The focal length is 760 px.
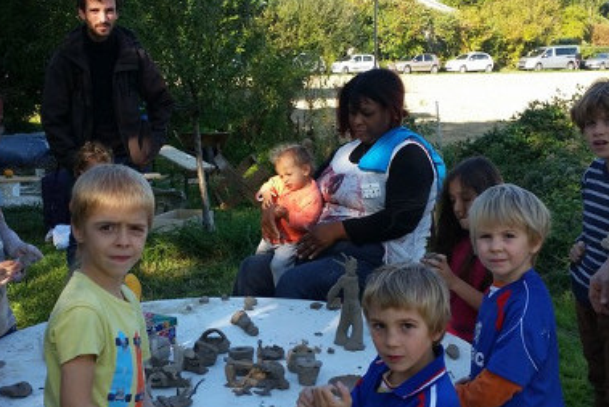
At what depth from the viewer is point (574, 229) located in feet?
21.2

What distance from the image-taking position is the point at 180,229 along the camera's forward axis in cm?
751

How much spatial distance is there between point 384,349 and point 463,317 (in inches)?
54.5

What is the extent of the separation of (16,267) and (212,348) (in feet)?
2.75

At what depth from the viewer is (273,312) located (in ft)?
12.4

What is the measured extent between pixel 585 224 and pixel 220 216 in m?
5.63

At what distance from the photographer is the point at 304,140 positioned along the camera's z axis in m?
9.69

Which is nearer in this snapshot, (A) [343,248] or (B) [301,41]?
(A) [343,248]

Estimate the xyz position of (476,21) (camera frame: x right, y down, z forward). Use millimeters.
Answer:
(10462, -11028, 46643)

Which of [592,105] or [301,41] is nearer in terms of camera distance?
[592,105]

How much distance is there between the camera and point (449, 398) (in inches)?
82.0

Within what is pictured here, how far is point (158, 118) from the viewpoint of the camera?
531cm

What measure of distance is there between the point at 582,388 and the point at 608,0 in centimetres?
7260

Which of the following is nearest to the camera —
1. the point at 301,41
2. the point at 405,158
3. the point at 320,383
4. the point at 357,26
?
the point at 320,383

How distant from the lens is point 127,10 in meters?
7.42

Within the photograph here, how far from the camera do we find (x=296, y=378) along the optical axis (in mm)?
2939

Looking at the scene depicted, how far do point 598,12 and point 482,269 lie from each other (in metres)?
71.4

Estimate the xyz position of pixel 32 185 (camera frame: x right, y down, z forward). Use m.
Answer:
(-3.65, -0.24, 10.19)

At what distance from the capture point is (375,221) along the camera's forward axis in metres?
3.92

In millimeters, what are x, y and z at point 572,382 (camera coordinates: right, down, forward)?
(1671, 1111, 4683)

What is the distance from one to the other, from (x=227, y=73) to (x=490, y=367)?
19.0 ft

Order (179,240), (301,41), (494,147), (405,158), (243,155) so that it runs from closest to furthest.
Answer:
(405,158) → (179,240) → (494,147) → (243,155) → (301,41)
